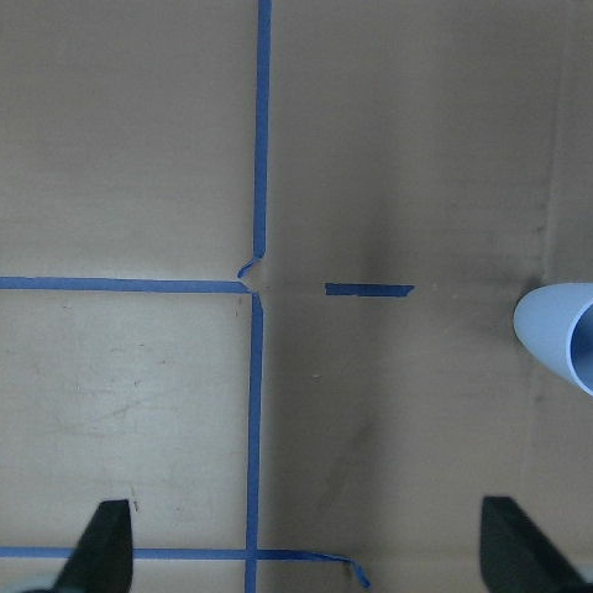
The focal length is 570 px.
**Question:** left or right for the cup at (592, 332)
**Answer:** right

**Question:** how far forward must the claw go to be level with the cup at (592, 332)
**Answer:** 302mm

